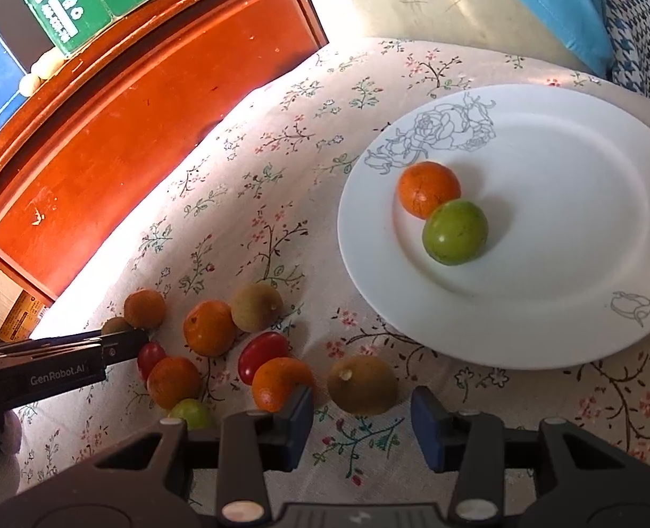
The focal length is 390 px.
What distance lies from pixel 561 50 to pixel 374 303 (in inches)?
10.17

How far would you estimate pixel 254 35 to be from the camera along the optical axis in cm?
39.0

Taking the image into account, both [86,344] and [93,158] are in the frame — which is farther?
[93,158]

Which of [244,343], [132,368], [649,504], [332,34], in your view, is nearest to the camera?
[649,504]

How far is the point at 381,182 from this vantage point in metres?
0.24

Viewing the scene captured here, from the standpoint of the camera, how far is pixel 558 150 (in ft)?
0.67

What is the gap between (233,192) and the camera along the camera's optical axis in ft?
1.05

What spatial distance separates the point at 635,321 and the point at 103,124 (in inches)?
17.33

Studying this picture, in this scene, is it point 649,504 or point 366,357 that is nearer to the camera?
point 649,504

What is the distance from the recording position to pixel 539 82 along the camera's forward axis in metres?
0.25

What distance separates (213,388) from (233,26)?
0.37 m

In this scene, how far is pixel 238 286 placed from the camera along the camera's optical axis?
253mm

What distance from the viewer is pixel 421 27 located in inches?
13.25

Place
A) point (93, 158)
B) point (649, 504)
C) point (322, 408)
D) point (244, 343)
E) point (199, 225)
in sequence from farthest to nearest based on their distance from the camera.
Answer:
point (93, 158), point (199, 225), point (244, 343), point (322, 408), point (649, 504)

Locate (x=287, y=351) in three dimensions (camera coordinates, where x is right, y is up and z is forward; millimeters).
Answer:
(-19, -44, 199)

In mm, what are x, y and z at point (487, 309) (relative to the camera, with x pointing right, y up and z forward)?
(73, -20, 167)

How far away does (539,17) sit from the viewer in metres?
0.23

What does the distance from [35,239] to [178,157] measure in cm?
18.1

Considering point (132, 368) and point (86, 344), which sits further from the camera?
point (132, 368)

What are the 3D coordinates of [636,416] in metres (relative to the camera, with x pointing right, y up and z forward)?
(0.128, -0.060, 0.117)

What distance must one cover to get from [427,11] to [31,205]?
0.43 meters

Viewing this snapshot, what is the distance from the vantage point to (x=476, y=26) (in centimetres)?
28.8

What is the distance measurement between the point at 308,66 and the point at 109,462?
437 mm
